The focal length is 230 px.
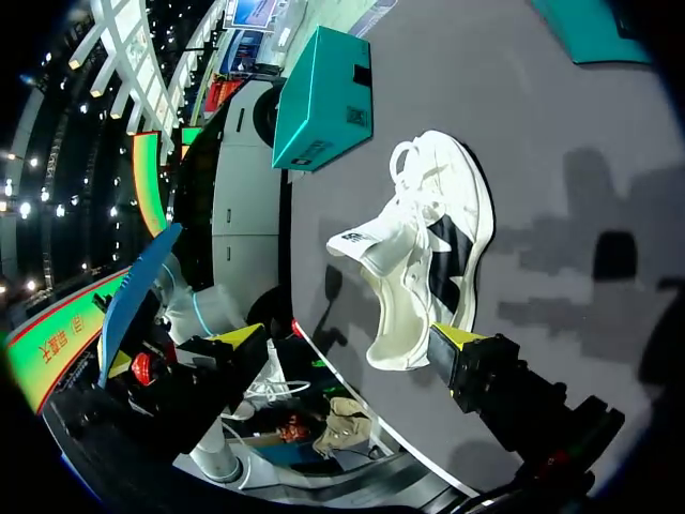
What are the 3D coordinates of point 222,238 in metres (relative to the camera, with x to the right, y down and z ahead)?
(-1.399, -0.091, 2.266)

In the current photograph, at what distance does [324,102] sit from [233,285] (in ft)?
8.093

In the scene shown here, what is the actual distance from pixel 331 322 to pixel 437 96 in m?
0.606

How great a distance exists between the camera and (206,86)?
4.536 meters

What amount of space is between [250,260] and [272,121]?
1.746m

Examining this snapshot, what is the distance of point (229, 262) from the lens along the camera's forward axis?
2329 millimetres

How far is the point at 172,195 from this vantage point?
77.23 inches

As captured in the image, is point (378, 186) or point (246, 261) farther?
point (246, 261)

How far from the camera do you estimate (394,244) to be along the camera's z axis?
0.189 m

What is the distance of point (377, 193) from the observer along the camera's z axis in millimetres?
424

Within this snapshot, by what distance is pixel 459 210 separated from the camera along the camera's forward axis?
0.212 m

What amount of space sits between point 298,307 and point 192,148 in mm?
2401

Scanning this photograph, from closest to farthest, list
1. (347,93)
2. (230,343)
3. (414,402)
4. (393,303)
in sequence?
(230,343)
(393,303)
(414,402)
(347,93)

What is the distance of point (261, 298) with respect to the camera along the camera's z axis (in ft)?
8.274

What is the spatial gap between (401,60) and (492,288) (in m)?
0.423

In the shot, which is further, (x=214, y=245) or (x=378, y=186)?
(x=214, y=245)

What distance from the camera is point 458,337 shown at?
8.5 cm

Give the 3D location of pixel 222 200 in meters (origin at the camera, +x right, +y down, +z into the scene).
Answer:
(-1.403, -0.510, 2.235)

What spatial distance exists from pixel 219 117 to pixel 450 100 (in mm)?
2901

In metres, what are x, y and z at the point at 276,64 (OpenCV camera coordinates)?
(-2.026, -5.190, 4.725)

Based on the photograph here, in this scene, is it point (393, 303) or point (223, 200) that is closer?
point (393, 303)

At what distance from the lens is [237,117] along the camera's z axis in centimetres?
220.0

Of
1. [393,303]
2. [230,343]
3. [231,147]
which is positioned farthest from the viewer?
[231,147]
